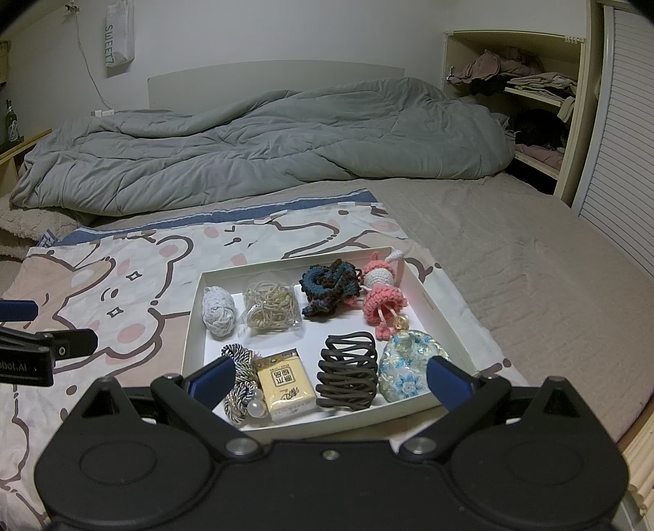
Looking at the surface at (423,409) and the surface at (195,141), what sits nearer the lens is the surface at (423,409).
The camera sees the surface at (500,100) at a depth of 1054mm.
Between the surface at (344,209) and the surface at (386,87), the nearer to the camera turns out to be the surface at (344,209).
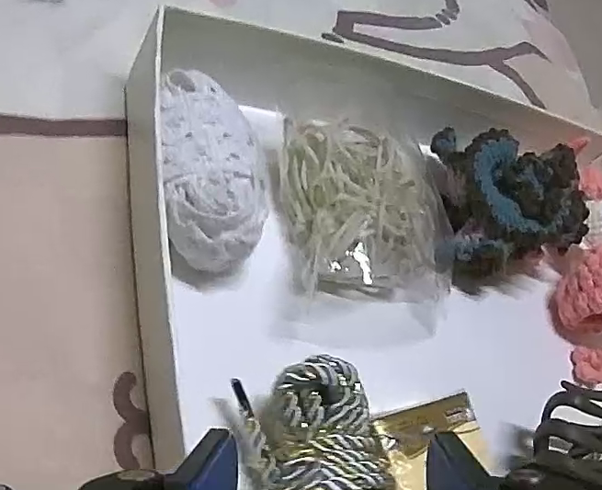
Looking at the surface at (221,130) and the surface at (289,484), what sits nearer the lens is the surface at (289,484).
The camera sees the surface at (336,94) at a depth of 331mm.
Between the surface at (335,466) and the surface at (367,375), the nearer to the camera turns out to be the surface at (335,466).
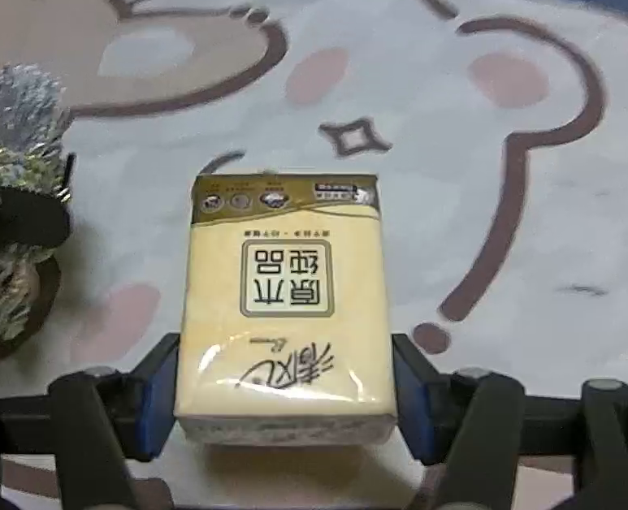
Looking at the surface at (292,387) and the surface at (387,45), what sits nearer the lens is the surface at (292,387).
The camera sees the surface at (397,293) at a depth of 244mm.
Between the surface at (486,343) and the surface at (249,432), the nearer to the camera turns out to be the surface at (249,432).
